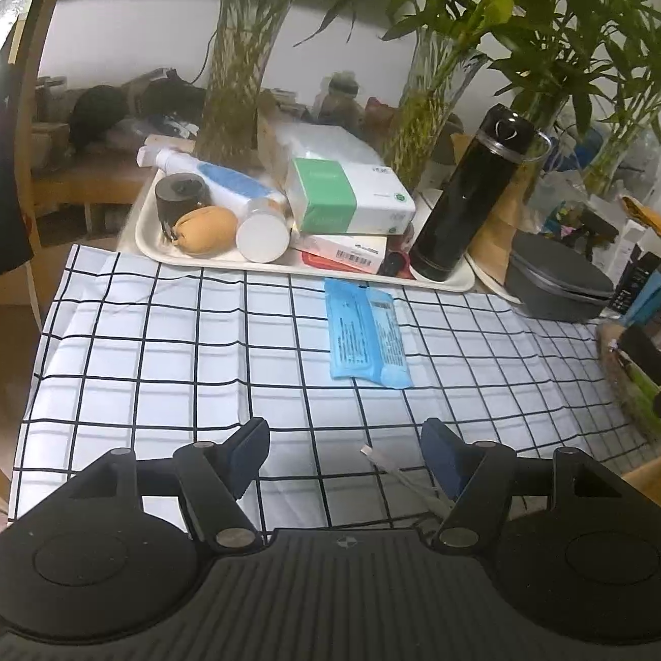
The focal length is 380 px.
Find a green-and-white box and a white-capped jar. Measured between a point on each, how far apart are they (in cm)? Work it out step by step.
Green-and-white box: at (350, 201), depth ~ 37.9 cm
White-capped jar: at (263, 234), depth ~ 35.4 cm
Gap across the image ~ 9.5 cm
Depth gap = 37.9 - 35.4 = 2.5 cm
Total distance = sqrt(gap across the image**2 + depth gap**2) = sqrt(9.5**2 + 2.5**2) = 9.8 cm
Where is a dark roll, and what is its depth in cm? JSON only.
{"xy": [182, 193], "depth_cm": 36.0}
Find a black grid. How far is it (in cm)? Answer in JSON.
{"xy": [197, 356], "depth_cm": 29.5}
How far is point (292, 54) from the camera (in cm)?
73.2
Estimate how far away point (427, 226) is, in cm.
45.4
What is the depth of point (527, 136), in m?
0.336
